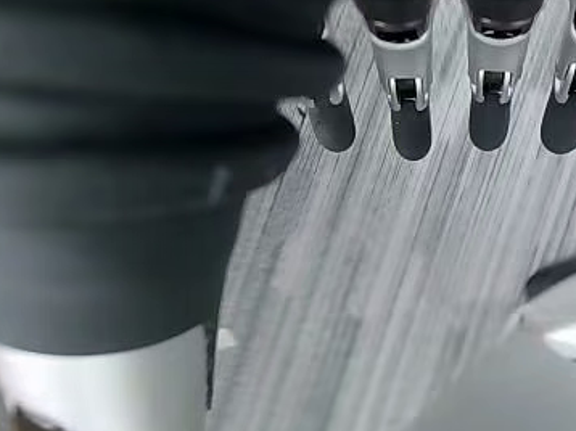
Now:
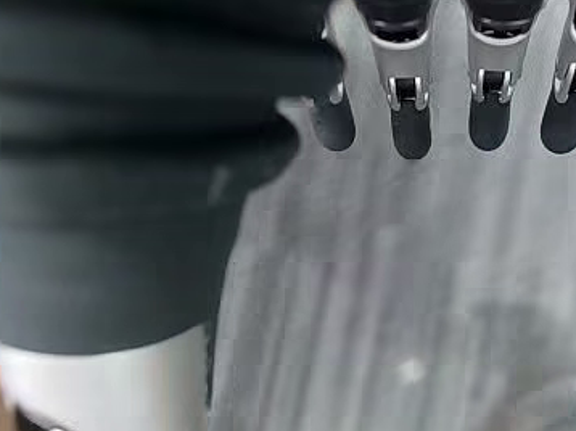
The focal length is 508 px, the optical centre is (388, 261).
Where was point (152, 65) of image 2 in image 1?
on the gripper
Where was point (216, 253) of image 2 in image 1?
on the gripper
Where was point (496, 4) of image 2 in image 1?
on the gripper
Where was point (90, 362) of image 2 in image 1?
on the gripper
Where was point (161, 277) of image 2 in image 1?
on the gripper
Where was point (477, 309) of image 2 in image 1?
[295, 278]
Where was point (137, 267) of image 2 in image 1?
on the gripper
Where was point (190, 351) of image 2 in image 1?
on the gripper
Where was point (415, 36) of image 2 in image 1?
on the gripper
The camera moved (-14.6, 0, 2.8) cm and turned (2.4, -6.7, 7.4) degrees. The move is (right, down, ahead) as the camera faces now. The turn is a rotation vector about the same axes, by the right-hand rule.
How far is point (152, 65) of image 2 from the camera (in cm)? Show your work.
Match in image 1: it moves with the camera, so can't triangulate
Depth ~ 4.6 cm
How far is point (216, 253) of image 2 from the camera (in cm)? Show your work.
Match in image 1: it moves with the camera, so can't triangulate
Depth ~ 6.4 cm
